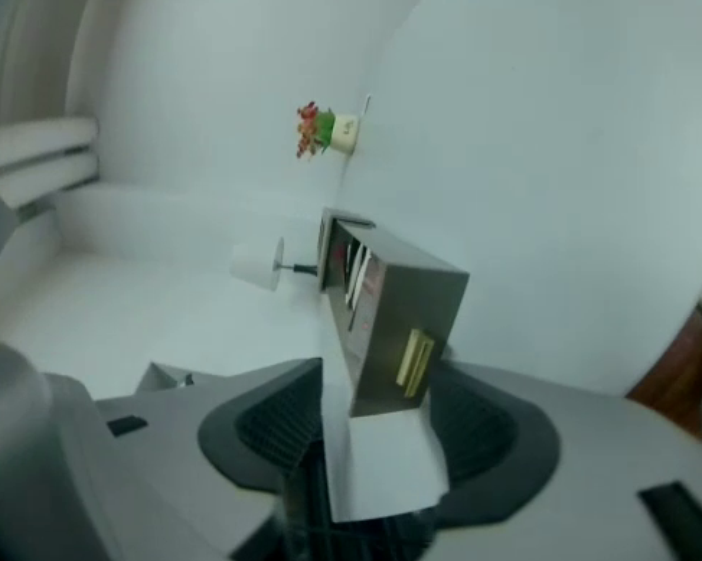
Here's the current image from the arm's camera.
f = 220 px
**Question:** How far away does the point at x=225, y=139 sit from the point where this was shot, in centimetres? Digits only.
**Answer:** 90.6

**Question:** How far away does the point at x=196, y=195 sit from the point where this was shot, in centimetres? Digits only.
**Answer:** 97.5

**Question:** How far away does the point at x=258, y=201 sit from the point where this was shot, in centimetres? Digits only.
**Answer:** 105.7

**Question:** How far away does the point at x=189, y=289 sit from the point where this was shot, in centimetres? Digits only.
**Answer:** 97.1

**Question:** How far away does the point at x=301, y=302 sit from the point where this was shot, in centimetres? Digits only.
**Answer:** 110.0

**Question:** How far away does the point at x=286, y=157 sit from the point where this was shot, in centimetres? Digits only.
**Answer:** 99.1

